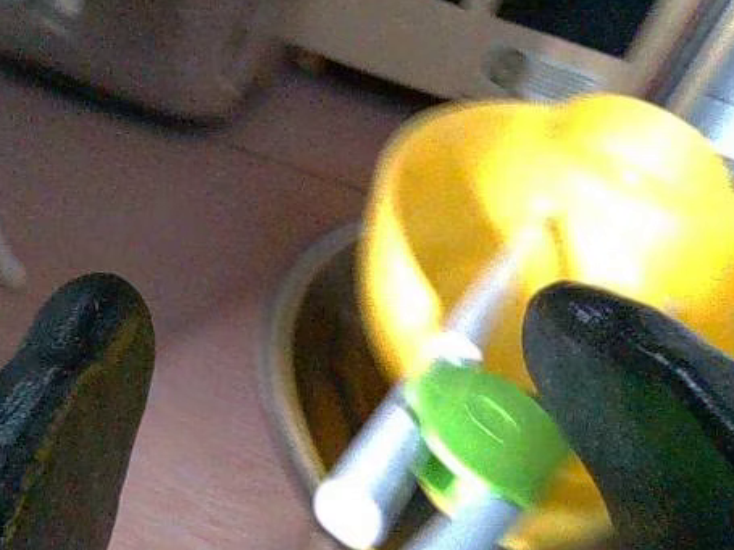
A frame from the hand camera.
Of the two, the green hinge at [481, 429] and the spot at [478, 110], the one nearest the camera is the green hinge at [481, 429].
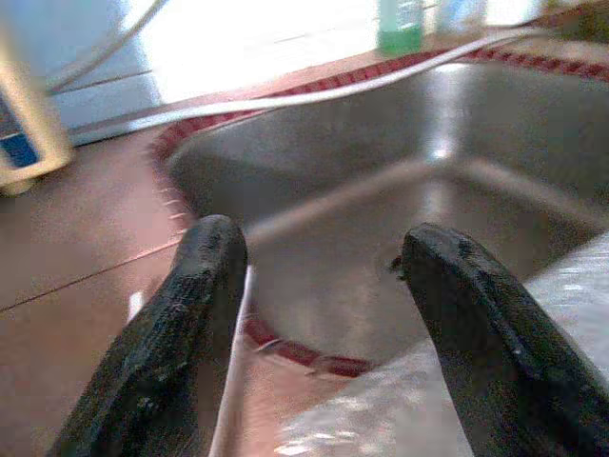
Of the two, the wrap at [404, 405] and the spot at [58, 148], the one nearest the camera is the wrap at [404, 405].
